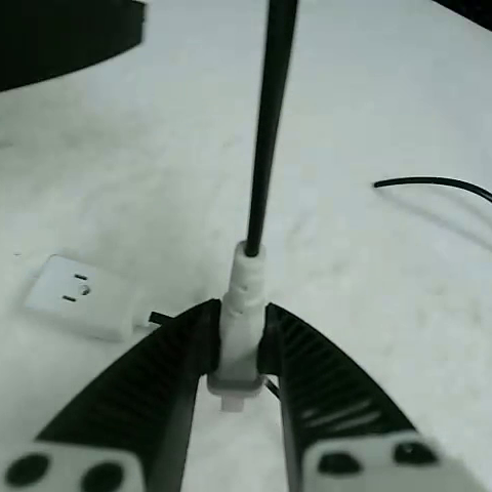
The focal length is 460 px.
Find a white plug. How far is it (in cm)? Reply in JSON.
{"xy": [81, 297], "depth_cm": 23.5}
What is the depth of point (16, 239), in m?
0.255
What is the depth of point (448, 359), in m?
0.236
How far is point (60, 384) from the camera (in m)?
0.215
